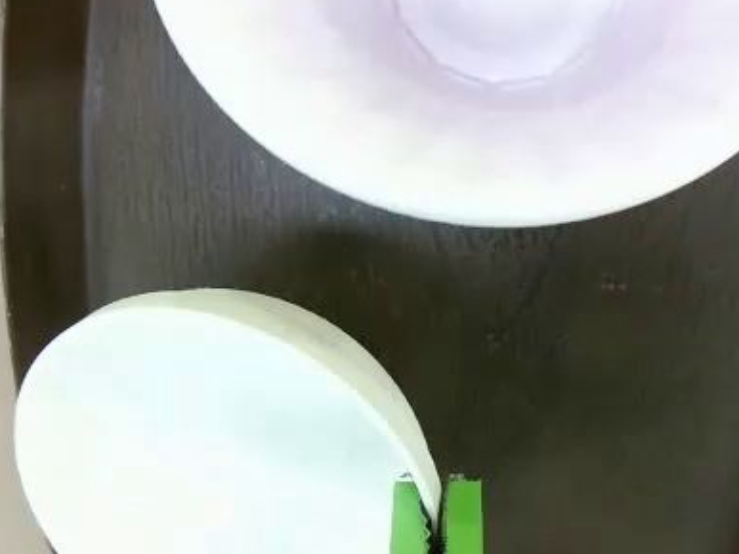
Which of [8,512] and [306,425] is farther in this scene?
[8,512]

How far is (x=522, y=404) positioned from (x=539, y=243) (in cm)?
5.5

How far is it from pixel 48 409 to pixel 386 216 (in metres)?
0.11

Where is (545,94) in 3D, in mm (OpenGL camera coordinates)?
(48, 51, -183)

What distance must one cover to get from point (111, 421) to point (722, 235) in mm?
188

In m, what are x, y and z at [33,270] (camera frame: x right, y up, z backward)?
(-0.118, 0.004, -0.224)

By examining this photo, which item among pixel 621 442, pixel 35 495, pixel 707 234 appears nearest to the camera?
pixel 35 495

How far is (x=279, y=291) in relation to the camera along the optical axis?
0.23 meters

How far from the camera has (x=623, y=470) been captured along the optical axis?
0.22 meters

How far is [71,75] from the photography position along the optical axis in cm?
21.6

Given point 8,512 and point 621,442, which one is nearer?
point 621,442

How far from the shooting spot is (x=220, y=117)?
214mm

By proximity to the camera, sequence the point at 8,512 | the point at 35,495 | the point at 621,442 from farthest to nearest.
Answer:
the point at 8,512 > the point at 621,442 > the point at 35,495

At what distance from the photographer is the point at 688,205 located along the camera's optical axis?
19.5 centimetres

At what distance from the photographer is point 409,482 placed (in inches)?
6.30

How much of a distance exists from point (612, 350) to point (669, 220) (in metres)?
0.05

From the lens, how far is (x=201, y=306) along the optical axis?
0.16 metres

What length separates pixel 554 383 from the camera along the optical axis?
219mm

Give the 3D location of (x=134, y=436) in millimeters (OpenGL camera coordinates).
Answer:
(-66, -43, -183)

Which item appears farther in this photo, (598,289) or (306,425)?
(598,289)

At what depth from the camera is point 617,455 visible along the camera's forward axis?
0.730ft

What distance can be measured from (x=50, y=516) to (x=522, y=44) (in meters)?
0.19

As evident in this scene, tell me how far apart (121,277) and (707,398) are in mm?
208
